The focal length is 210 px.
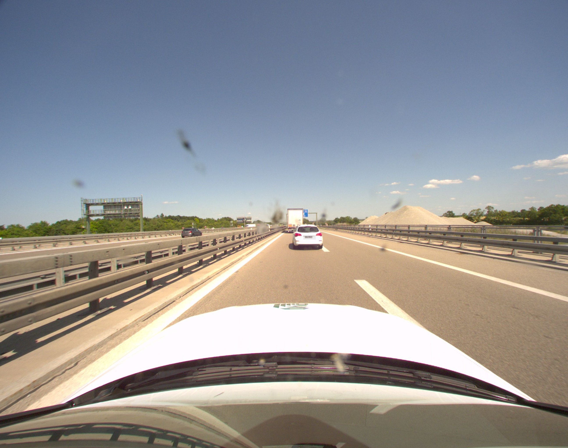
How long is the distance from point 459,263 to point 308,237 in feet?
21.2

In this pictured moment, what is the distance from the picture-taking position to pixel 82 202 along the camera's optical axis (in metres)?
55.2

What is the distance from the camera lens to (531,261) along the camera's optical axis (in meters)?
7.46

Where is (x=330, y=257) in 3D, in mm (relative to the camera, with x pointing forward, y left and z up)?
(9554, -1908, -1535)

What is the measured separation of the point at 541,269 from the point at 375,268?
16.3 ft

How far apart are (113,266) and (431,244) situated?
51.9 ft

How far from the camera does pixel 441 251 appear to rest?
35.1 feet

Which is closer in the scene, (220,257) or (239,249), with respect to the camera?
(220,257)

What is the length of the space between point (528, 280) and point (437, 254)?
4.34 meters

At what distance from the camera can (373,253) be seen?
1043cm

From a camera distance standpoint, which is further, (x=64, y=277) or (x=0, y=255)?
(x=0, y=255)

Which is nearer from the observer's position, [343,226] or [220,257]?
[220,257]

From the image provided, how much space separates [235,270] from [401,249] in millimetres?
9283

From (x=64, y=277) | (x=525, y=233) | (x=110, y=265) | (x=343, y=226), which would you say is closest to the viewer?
(x=64, y=277)

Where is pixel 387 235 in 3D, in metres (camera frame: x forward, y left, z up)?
(20.62, -9.71, -1.20)

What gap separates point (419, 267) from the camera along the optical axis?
7192 millimetres

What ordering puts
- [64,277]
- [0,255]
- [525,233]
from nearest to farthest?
[64,277] < [525,233] < [0,255]

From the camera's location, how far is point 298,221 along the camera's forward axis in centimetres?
3447

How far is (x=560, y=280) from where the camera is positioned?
5.34m

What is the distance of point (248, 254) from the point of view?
413 inches

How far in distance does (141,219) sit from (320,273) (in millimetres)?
63676

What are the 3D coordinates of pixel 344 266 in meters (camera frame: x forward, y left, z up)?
(7.32, -1.94, -1.51)

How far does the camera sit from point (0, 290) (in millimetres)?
3683
